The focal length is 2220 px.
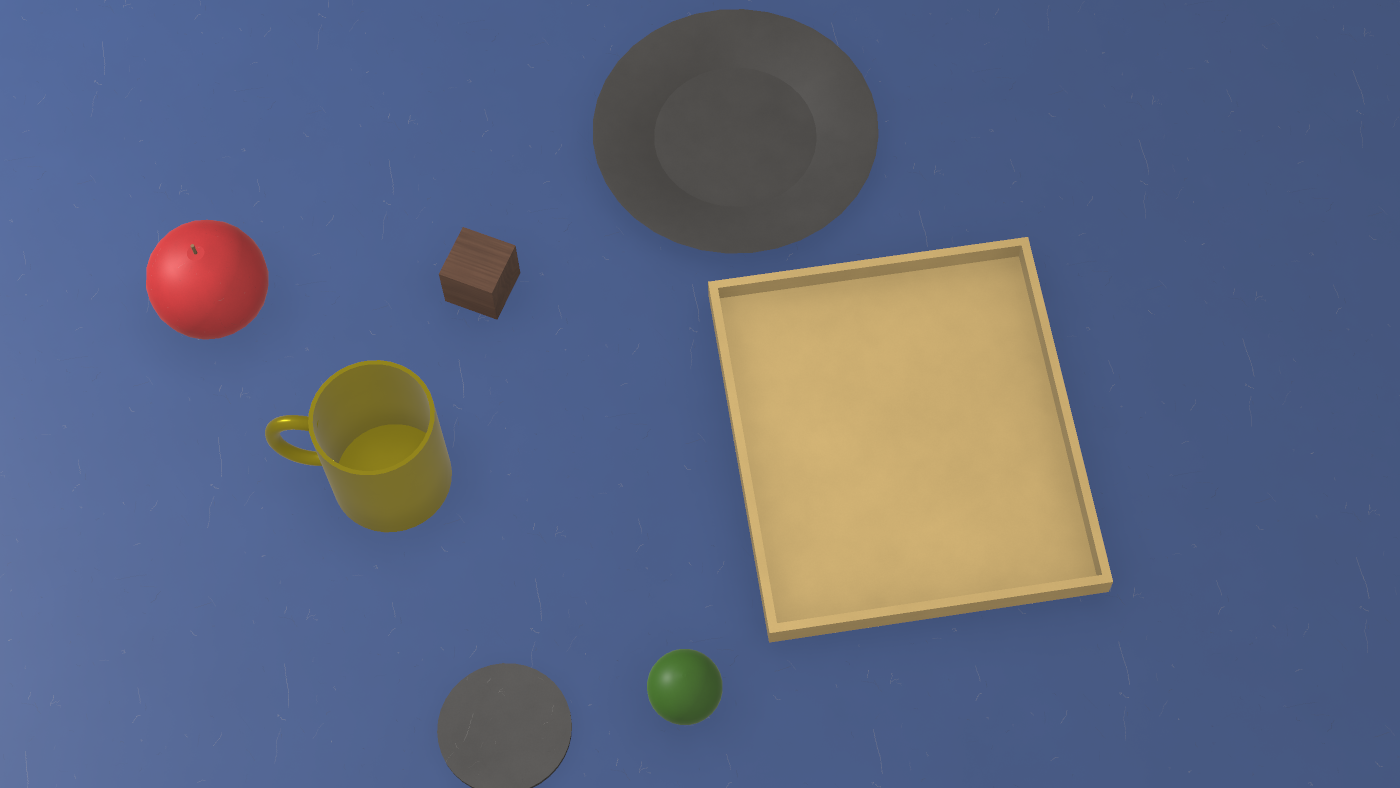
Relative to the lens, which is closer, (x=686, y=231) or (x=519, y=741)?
(x=519, y=741)

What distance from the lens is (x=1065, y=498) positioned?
151.7 cm

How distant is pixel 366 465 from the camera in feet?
5.026

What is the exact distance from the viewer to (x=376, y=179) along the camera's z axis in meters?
1.634

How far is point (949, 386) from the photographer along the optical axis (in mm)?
1554

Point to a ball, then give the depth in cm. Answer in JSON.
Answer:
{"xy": [684, 687], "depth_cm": 141.6}

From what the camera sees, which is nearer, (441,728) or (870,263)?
(441,728)

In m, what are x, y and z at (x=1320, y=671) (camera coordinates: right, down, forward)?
(0.410, 0.183, 1.466)

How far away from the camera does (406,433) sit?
5.059 ft

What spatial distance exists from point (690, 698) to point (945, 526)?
0.222 metres

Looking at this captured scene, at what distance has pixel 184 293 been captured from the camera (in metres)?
1.517

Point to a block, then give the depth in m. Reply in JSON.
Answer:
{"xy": [479, 273], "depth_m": 1.553}

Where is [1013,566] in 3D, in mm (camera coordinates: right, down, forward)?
(211, 116, 1496)

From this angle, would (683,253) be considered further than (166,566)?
Yes

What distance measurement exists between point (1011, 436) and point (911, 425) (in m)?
0.069

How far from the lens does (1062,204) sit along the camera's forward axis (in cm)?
161.9

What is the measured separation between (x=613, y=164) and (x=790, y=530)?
1.017 feet

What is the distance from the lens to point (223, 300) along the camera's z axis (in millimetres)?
1522

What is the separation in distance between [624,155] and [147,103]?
14.32 inches
